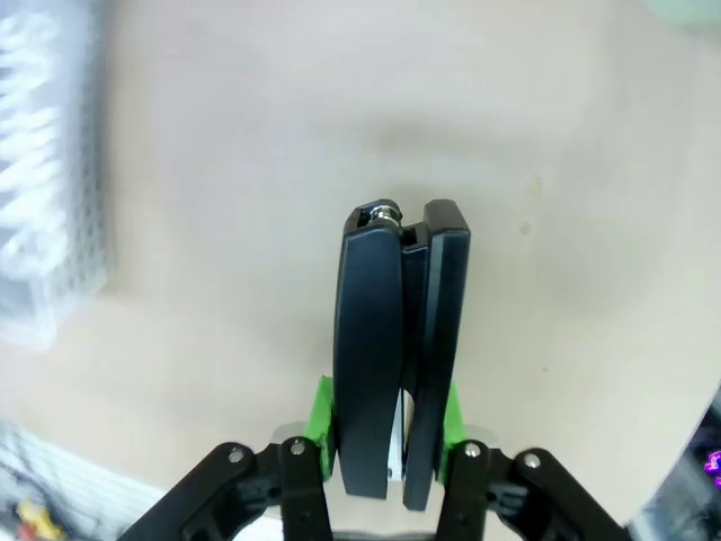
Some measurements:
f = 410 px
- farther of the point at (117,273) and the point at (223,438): the point at (223,438)
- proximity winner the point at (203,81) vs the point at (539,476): the point at (539,476)
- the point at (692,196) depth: 189 millimeters
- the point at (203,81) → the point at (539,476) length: 223 millimeters
